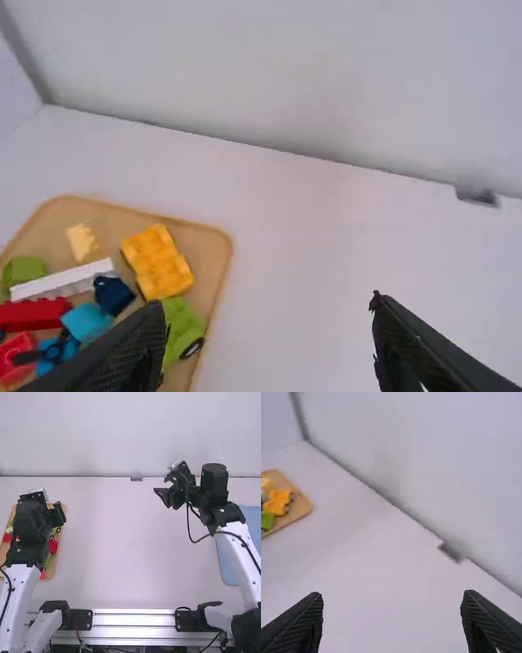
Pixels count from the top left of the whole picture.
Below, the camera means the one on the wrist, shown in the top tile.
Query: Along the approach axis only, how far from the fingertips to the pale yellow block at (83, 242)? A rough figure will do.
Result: I'd say 24 cm.
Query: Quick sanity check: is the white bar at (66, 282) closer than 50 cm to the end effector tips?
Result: Yes.
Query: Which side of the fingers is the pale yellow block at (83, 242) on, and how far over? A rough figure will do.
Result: My estimate is 22 cm left.
